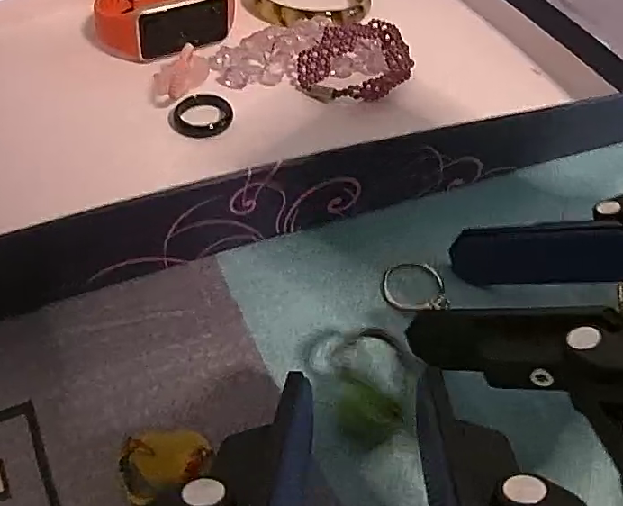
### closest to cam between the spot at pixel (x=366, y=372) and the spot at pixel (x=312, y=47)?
the spot at pixel (x=366, y=372)

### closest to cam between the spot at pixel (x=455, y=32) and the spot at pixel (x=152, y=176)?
the spot at pixel (x=152, y=176)

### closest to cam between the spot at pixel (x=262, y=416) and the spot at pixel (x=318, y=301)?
the spot at pixel (x=262, y=416)

